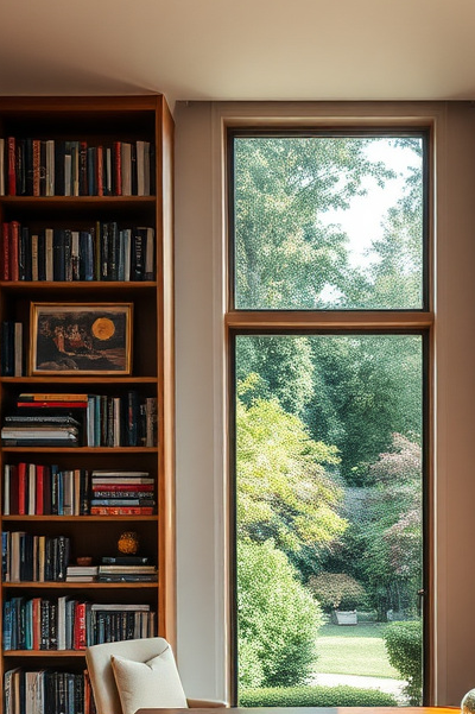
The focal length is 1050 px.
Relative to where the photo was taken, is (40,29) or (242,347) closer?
(40,29)

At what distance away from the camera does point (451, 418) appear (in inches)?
208

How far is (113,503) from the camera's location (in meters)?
5.12

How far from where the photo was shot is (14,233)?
532 cm

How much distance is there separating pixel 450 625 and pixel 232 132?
8.97ft

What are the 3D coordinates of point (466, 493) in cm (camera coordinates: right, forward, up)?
(115, 522, -68)

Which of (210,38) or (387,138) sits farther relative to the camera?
(387,138)

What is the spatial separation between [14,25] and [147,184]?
958 millimetres

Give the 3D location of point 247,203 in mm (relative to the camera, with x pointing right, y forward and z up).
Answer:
(63, 5614, 753)

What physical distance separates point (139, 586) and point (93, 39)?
2386 millimetres

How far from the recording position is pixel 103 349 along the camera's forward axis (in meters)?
5.30

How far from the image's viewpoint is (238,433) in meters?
5.47

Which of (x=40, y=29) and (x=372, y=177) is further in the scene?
(x=372, y=177)

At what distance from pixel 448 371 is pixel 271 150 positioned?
1.44 metres

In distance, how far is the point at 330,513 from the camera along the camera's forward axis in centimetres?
537

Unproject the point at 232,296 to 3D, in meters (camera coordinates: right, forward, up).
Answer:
(-0.02, 5.54, 0.29)

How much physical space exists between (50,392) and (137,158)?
1.19m

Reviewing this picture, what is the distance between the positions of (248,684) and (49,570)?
1172 mm

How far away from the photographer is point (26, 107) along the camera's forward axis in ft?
17.6

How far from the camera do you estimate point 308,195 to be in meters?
5.59

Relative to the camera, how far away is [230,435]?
544cm
